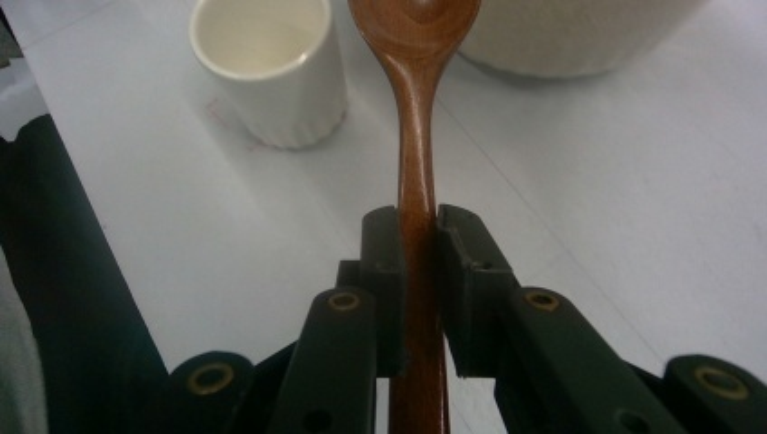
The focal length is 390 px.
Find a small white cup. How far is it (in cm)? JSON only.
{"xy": [265, 42], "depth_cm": 21.3}
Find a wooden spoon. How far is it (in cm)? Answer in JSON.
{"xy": [413, 31], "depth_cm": 10.0}
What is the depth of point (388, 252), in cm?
7.7
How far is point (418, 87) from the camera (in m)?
0.098
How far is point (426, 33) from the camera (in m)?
0.100
